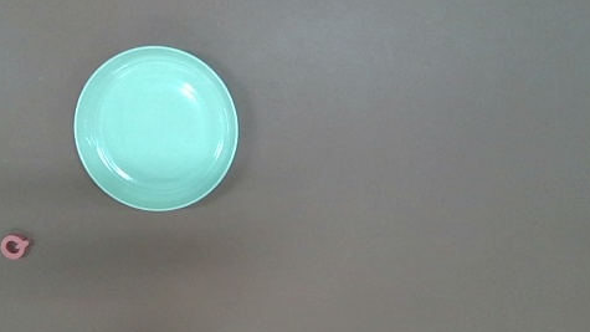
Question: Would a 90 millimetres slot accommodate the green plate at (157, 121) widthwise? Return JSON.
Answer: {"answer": false}

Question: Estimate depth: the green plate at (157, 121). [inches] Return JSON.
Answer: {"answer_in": 23.5}

